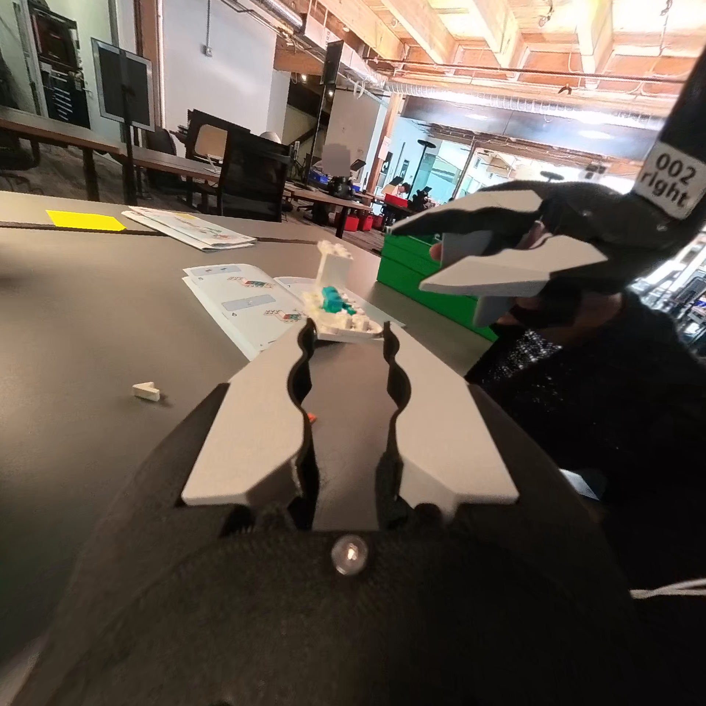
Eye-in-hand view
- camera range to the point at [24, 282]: 27 cm
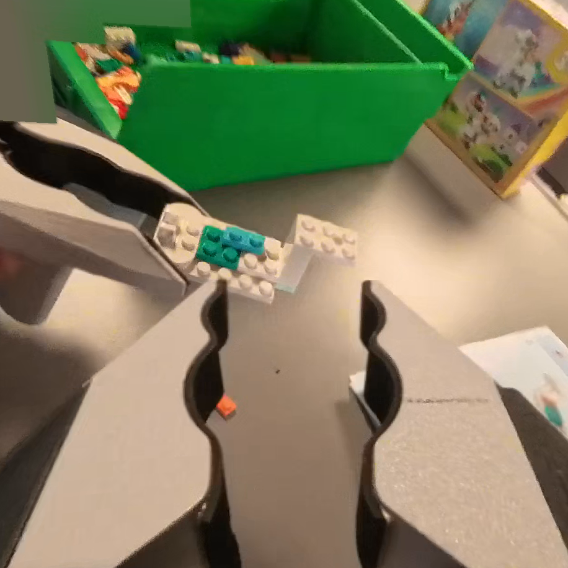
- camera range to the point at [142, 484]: 7 cm
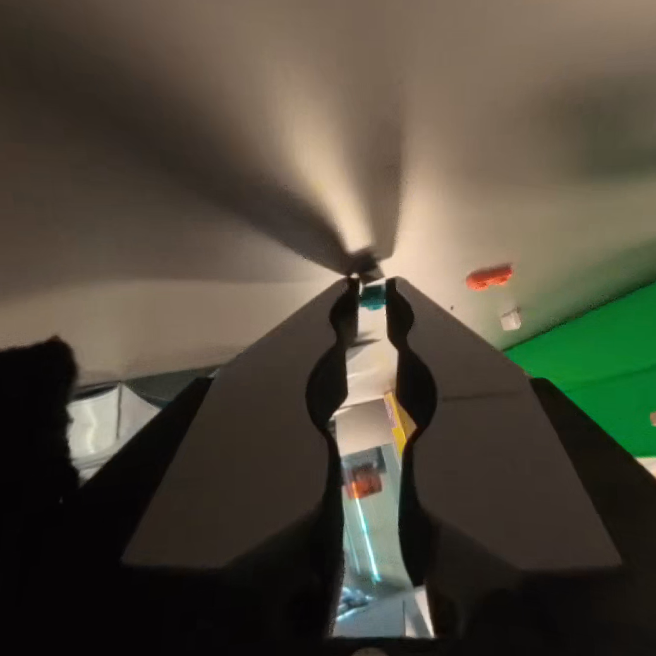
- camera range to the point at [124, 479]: 8 cm
